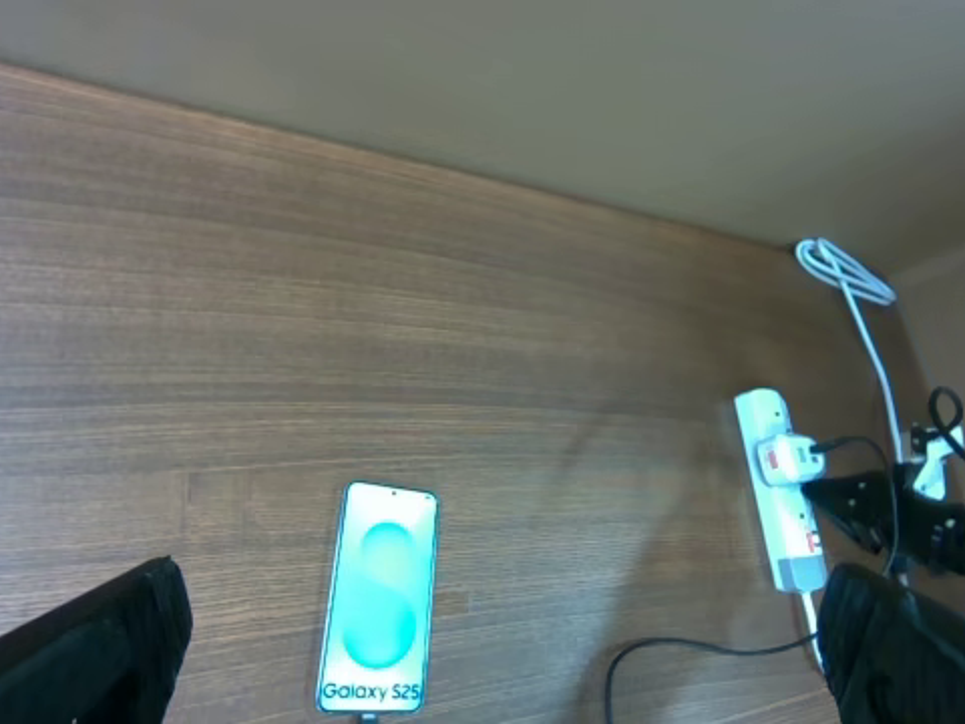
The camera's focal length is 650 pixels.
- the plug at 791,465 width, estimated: 53 millimetres.
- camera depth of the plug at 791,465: 628 millimetres.
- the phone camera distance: 416 millimetres.
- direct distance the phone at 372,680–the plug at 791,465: 429 millimetres.
